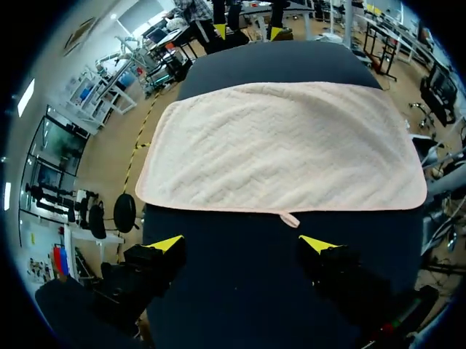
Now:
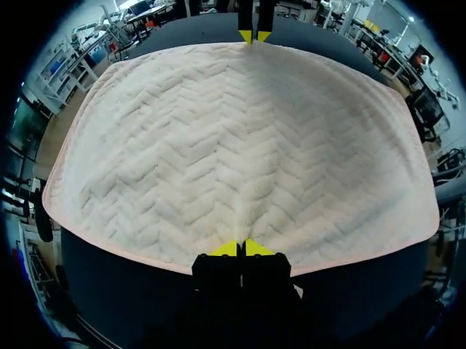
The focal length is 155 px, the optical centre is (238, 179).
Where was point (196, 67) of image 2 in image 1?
[235, 111]
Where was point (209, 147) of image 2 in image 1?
[247, 156]
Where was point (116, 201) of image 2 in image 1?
[200, 184]
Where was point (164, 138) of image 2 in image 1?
[225, 153]
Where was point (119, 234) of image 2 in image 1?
[200, 200]
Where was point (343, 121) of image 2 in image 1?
[320, 131]
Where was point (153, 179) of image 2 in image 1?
[222, 172]
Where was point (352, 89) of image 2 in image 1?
[332, 105]
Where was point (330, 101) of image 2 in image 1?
[313, 120]
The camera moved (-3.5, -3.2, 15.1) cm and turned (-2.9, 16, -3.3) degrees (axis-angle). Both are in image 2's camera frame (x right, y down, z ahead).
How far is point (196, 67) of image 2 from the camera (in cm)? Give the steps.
Match in image 1: (235, 111)
Lens distortion: too large to triangulate
Depth by eye: about 15.4 cm
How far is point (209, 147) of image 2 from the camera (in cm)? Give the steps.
Match in image 1: (247, 156)
Lens distortion: small
Without the rotation = (247, 156) rotated by (2.9, -16, 3.3) degrees = (205, 147)
Shift in x = 205 - 209 = -4 px, too small to triangulate
Depth by eye: about 12.8 cm
